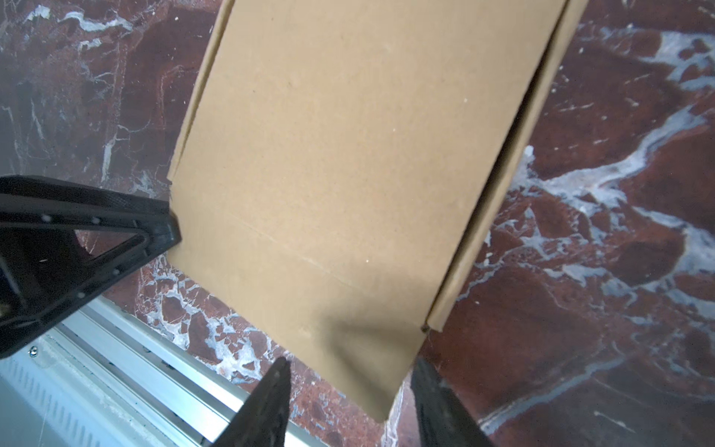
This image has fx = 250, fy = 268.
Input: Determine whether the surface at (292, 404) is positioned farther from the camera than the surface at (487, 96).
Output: yes
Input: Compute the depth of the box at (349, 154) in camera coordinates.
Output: It's about 0.107 m away.
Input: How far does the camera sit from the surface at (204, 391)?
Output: Depth: 0.189 m.
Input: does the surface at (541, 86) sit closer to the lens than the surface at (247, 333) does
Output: yes
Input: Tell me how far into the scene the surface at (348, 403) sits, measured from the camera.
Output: It's roughly 0.154 m from the lens.
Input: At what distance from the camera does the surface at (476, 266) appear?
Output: 0.135 m, roughly.
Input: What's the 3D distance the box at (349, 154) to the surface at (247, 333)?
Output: Roughly 0.143 m in a straight line.
